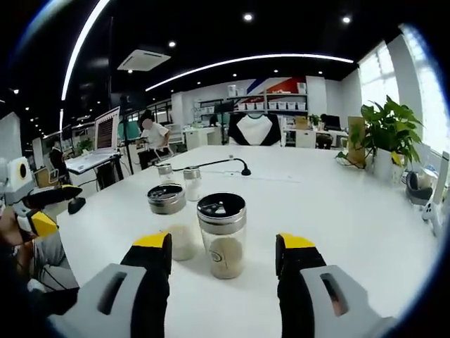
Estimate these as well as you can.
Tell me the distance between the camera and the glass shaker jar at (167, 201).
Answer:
Measured from the camera, the glass shaker jar at (167, 201) is 173 mm away.
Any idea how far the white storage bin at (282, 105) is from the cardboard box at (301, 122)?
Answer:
The actual distance between the white storage bin at (282, 105) and the cardboard box at (301, 122) is close to 2126 mm.
